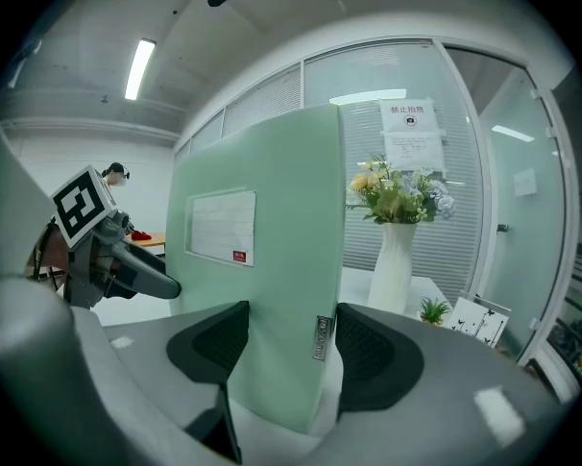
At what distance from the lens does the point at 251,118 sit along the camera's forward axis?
1151mm

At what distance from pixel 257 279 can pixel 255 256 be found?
0.016 m

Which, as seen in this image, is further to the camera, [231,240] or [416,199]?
[416,199]

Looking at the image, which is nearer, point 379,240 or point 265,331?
point 265,331

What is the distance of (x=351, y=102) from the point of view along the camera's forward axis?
0.678 metres

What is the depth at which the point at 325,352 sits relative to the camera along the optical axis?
0.075 m

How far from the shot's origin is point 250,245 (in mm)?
95

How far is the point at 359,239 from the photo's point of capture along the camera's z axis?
77.9 centimetres

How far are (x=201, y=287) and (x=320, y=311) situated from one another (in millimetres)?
103

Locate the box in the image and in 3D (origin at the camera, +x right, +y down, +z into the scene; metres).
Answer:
(268, 251), at (-0.014, 0.011, 0.090)

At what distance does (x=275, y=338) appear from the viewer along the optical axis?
8.8 centimetres

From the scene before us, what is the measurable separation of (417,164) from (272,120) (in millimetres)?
840

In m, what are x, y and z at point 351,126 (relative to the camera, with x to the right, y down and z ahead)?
(0.354, -0.637, 0.712)

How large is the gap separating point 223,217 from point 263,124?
7.7cm

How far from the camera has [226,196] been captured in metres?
0.103

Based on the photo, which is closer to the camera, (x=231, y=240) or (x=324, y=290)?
(x=324, y=290)

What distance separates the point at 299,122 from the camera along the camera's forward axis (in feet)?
0.273

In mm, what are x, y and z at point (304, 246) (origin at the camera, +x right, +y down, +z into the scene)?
(8, 8, 80)
